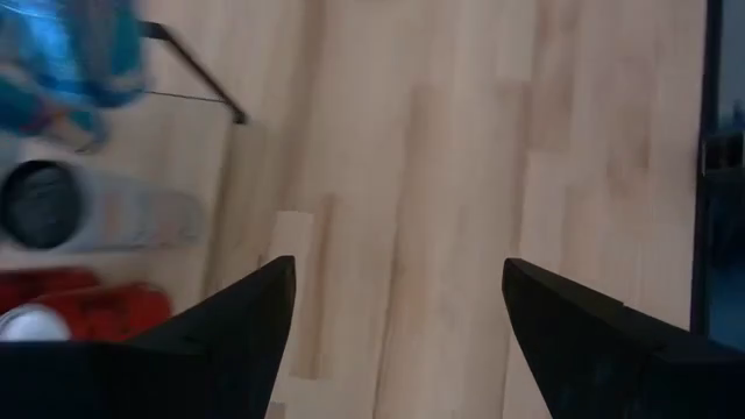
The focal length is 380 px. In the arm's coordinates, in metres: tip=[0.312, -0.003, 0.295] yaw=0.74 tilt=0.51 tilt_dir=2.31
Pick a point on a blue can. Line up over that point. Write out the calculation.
Blue can: pixel (78, 34)
Where the gripper would land: (385, 276)
Error right in the picture ≈ -0.141 m
Error up in the picture ≈ 0.105 m
Picture right, in the arm's axes = (cos(yaw), sin(yaw)) = (cos(0.74), sin(0.74)) = (0.738, 0.674)
Picture up, in the arm's axes = (-sin(yaw), cos(yaw)) = (-0.674, 0.738)
Move = error right × picture right + error up × picture up = -0.141 × (0.738, 0.674) + 0.105 × (-0.674, 0.738) = (-0.175, -0.018) m
Target = tip + move = (0.312, -0.003) + (-0.175, -0.018) = (0.137, -0.021) m
Length of the move = √((-0.175)² + (-0.018)²) = 0.176 m
Already lined up (within 0.02 m)? 0.176 ≥ 0.02, so no
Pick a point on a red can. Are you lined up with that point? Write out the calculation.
Red can: pixel (25, 284)
Where the gripper would land: (385, 276)
Error right in the picture ≈ -0.276 m
Error up in the picture ≈ -0.005 m
Picture right, in the arm's axes = (cos(yaw), sin(yaw)) = (cos(0.74), sin(0.74)) = (0.738, 0.674)
Picture up, in the arm's axes = (-sin(yaw), cos(yaw)) = (-0.674, 0.738)
Move = error right × picture right + error up × picture up = -0.276 × (0.738, 0.674) + (-0.005) × (-0.674, 0.738) = (-0.200, -0.190) m
Target = tip + move = (0.312, -0.003) + (-0.200, -0.190) = (0.112, -0.193) m
Length of the move = √((-0.200)² + (-0.190)²) = 0.276 m
Lined up (within 0.02 m)? 0.276 ≥ 0.02, so no
